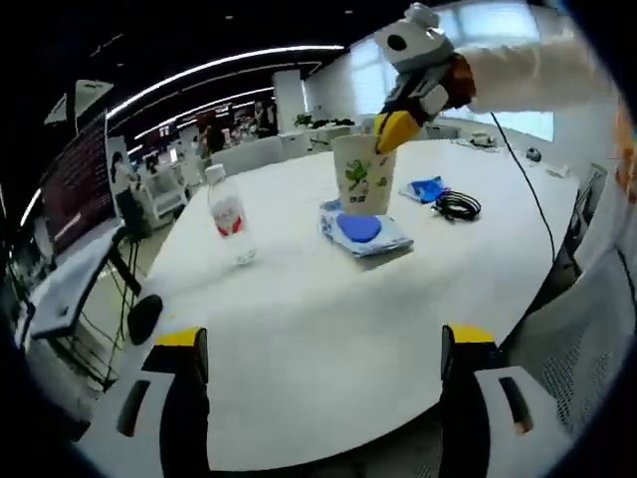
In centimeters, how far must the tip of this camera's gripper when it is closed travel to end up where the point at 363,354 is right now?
11.1

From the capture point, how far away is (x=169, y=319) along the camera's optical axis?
260 mm

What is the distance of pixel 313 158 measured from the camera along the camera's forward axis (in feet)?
3.403

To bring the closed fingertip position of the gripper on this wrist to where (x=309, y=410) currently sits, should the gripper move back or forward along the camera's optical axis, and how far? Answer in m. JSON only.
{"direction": "forward", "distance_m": 0.024}

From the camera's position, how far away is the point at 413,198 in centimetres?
48.7

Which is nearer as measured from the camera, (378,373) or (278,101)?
(378,373)

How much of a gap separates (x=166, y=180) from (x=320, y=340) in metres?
2.810

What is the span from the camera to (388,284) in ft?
0.901

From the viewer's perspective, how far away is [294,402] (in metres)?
0.157

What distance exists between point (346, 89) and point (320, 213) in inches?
195.56

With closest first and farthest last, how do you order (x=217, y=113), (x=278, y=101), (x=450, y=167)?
(x=450, y=167) → (x=217, y=113) → (x=278, y=101)

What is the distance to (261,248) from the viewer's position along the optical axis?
15.78 inches

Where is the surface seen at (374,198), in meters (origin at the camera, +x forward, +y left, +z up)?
(0.210, -0.052, 0.040)

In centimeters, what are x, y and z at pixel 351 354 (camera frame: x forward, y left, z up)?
(19.8, -2.9, -12.4)

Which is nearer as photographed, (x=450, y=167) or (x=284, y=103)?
(x=450, y=167)

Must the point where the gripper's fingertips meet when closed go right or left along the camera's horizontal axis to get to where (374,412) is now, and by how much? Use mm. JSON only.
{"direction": "right", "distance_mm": 48}

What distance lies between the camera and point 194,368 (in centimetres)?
6.2

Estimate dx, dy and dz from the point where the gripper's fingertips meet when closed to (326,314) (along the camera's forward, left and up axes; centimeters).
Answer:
(12.6, -0.6, -4.6)

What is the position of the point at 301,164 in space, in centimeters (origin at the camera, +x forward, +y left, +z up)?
(96.3, 11.1, 34.6)

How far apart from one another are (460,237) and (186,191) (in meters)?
2.883

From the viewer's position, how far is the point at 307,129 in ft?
10.835

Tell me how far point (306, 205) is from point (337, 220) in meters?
0.147

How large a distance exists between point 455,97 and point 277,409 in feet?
1.229

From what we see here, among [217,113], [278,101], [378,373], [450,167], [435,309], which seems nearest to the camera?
[378,373]

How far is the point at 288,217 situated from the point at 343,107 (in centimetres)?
503.7

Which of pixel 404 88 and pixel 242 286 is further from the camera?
pixel 242 286

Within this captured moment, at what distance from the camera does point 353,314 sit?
244mm
